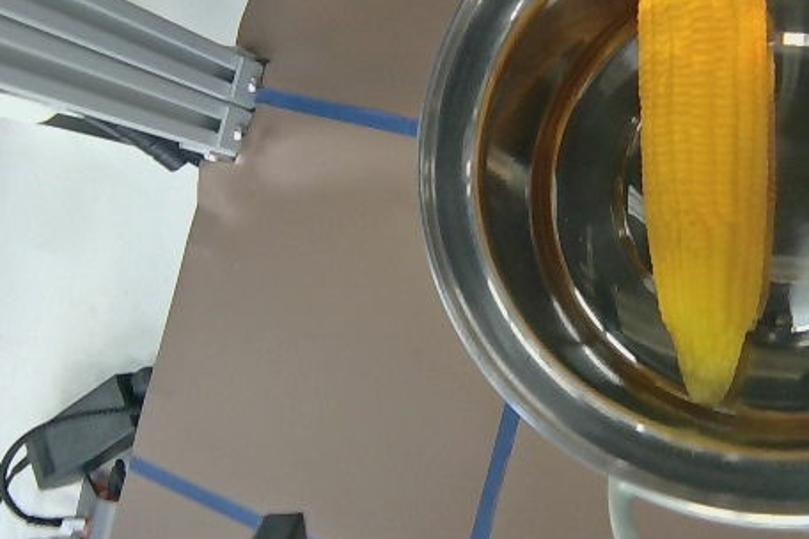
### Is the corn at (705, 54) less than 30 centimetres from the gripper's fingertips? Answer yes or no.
Yes

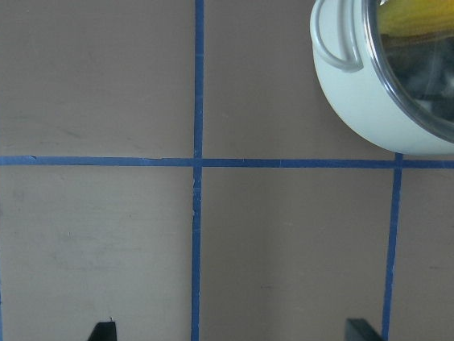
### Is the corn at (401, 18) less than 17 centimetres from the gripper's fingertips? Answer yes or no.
No

